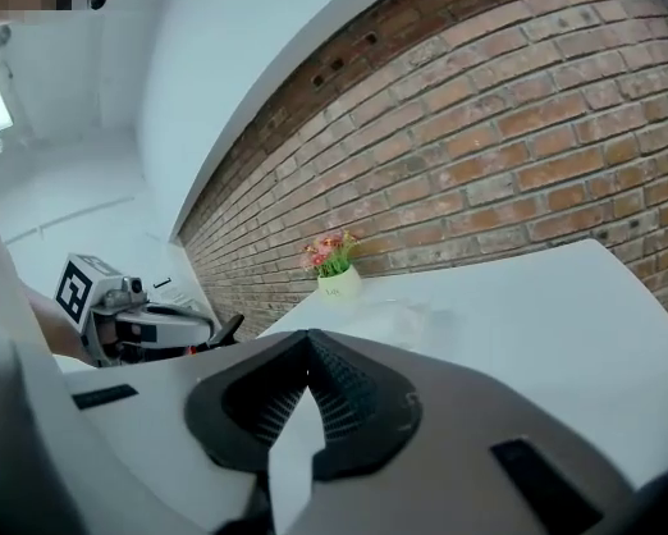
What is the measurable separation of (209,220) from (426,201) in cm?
133.3

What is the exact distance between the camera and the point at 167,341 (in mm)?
136

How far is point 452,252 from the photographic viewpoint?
46.6 centimetres

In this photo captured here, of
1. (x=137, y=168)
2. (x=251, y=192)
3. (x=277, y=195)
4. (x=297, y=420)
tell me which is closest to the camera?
(x=297, y=420)

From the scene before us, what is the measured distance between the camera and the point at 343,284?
53.5cm

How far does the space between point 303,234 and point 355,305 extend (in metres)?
0.35

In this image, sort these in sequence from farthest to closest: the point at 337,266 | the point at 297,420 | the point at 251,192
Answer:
the point at 251,192 → the point at 337,266 → the point at 297,420

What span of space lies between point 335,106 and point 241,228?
778mm

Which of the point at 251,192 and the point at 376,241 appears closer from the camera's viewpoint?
the point at 376,241

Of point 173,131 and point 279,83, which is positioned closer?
point 279,83

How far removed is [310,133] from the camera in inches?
20.30

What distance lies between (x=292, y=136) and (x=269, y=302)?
0.90 metres

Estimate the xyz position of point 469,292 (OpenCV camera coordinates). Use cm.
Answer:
(27.1, 5.5, 35.9)

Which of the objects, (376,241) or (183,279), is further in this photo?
(183,279)

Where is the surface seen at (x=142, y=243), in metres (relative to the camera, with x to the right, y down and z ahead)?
(-2.157, -0.206, 1.587)

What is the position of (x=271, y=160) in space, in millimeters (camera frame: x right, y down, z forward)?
(-231, -405, 644)

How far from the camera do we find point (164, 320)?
0.476ft

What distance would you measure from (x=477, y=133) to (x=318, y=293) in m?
0.63

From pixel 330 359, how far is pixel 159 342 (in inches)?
6.45

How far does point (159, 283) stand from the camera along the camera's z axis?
5.565ft

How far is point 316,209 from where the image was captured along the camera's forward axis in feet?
2.08

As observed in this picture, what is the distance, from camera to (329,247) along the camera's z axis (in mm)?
499

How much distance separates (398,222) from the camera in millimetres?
508
